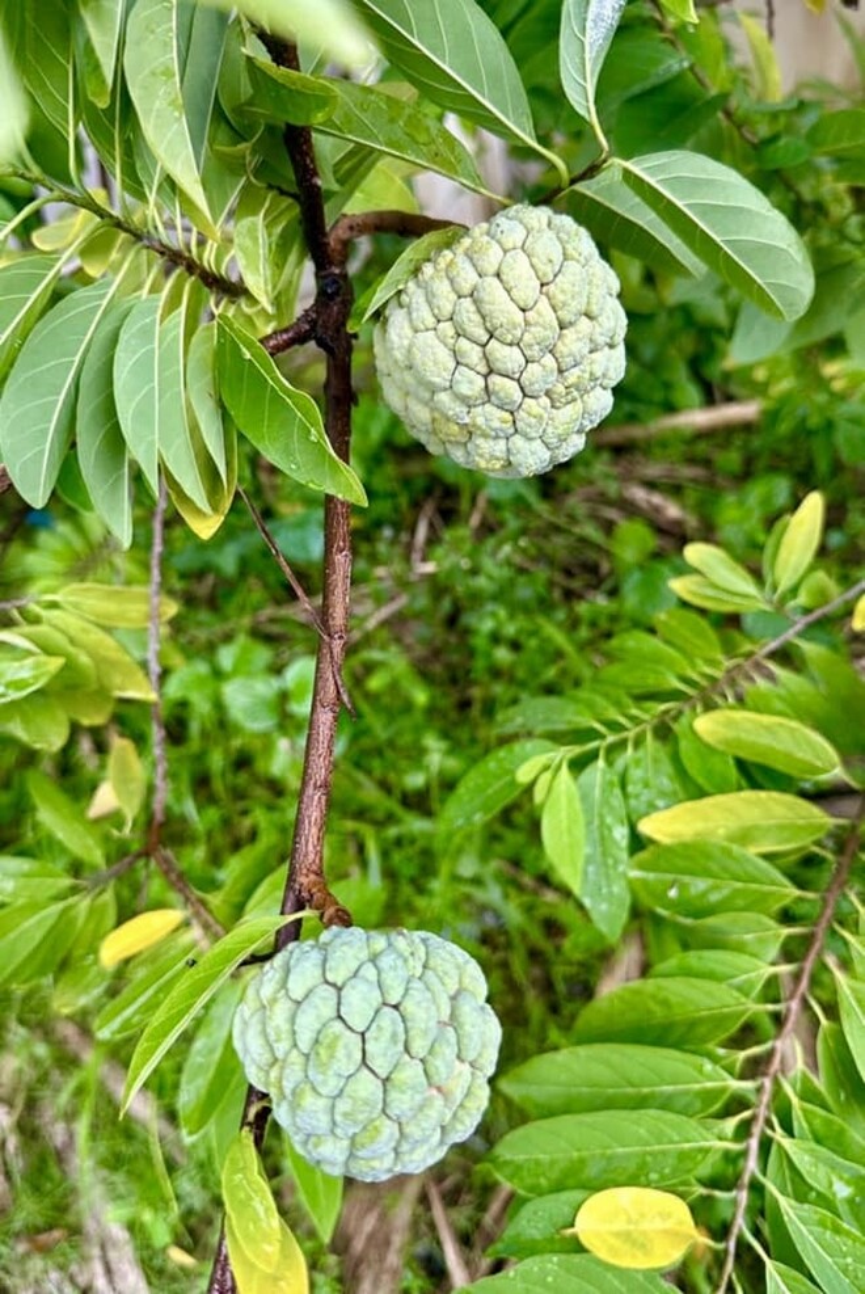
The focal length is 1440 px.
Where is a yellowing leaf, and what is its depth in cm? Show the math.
Pixel: (741, 821)
Edge pixels: (637, 823), (831, 821)
Apparent size = sqrt((831 - 637)^2 + (823 - 821)^2) = 194 px
Actual size ≈ 7.9 cm
Depth = focal length * actual size / apparent size = 1440 * 7.9 / 194 = 58.6 cm
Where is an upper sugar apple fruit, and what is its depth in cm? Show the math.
Pixel: (505, 345)
Edge pixels: (444, 452), (573, 222)
Apparent size = sqrt((573 - 444)^2 + (452 - 222)^2) = 264 px
Actual size ≈ 8.3 cm
Depth = focal length * actual size / apparent size = 1440 * 8.3 / 264 = 45.3 cm
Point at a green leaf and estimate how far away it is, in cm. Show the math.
Pixel: (104, 430)
Edge pixels: (104, 317), (125, 546)
Apparent size = sqrt((125 - 104)^2 + (546 - 317)^2) = 230 px
Actual size ≈ 7.7 cm
Depth = focal length * actual size / apparent size = 1440 * 7.7 / 230 = 48.2 cm
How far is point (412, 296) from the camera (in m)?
0.46
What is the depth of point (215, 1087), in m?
0.56
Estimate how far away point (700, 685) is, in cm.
65.7
